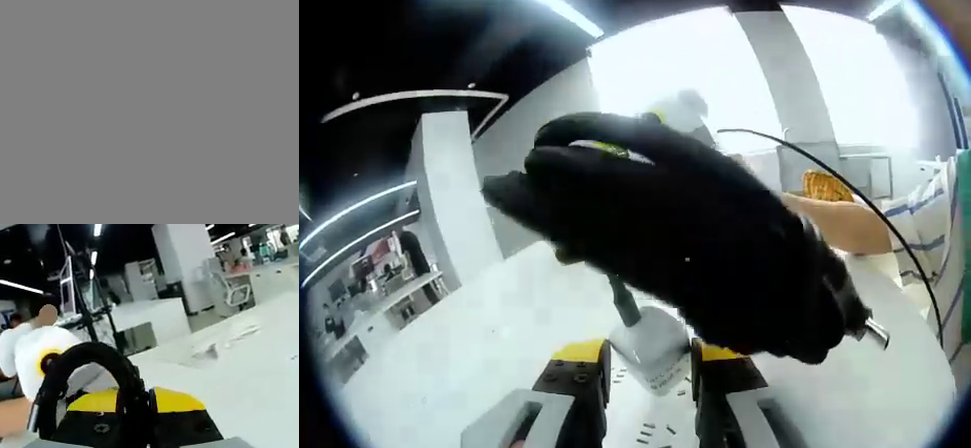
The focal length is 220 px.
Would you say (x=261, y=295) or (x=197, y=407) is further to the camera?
(x=261, y=295)

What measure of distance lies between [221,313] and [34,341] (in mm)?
3551

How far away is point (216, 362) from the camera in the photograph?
495mm

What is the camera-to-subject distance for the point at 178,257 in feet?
13.755

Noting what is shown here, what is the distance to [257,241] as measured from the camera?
431.7cm

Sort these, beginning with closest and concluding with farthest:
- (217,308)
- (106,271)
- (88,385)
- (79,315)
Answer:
(88,385)
(79,315)
(217,308)
(106,271)

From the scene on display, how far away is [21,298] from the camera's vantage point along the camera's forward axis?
4491 millimetres

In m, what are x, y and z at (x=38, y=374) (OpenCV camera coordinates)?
(-0.093, 0.037, 0.167)

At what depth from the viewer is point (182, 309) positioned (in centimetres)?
222.4

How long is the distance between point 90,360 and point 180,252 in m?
4.487

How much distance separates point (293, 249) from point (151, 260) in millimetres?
3390

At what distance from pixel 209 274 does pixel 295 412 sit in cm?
365.7

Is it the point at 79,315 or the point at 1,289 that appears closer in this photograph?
the point at 79,315

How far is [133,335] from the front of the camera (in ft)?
7.076

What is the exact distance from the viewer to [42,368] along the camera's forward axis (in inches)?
6.60

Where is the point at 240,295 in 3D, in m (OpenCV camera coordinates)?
(1.290, -0.525, 2.813)

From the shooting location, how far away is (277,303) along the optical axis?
76.4 cm

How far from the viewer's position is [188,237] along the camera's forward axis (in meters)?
4.208

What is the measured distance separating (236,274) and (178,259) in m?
1.576

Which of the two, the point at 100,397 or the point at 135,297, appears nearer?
the point at 100,397

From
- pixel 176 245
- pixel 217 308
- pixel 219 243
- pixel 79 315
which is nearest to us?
pixel 79 315

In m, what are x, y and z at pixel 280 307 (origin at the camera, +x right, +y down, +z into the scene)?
(0.495, -0.083, 0.701)

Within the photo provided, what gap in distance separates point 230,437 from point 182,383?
8.09 inches
